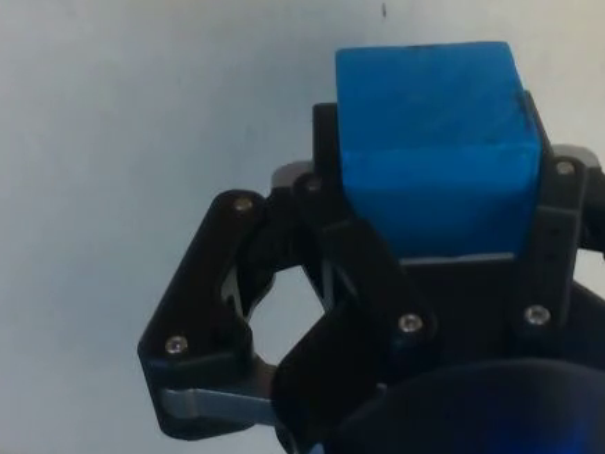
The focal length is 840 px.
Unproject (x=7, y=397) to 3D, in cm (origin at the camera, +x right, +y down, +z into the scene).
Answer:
(-17.8, 10.3, 51.5)

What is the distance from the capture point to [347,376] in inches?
5.41

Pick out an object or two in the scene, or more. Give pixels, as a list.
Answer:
- blue cube (435, 138)

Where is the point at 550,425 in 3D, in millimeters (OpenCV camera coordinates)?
(33, 26, 110)

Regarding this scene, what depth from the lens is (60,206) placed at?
0.41 meters

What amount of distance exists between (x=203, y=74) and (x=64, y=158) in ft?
0.27

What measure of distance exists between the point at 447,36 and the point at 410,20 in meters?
0.02

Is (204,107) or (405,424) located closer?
(405,424)

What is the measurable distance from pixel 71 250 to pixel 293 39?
16.7 cm

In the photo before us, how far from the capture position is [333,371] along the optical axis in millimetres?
139

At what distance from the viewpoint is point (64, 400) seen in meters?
0.51

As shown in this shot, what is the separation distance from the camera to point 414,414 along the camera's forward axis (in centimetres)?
11.7

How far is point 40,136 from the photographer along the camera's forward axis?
38.5cm

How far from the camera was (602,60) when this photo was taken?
34.1cm

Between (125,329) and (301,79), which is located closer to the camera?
(301,79)

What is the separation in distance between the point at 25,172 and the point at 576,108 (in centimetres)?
24.9

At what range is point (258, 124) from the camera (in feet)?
1.22

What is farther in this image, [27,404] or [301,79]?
[27,404]
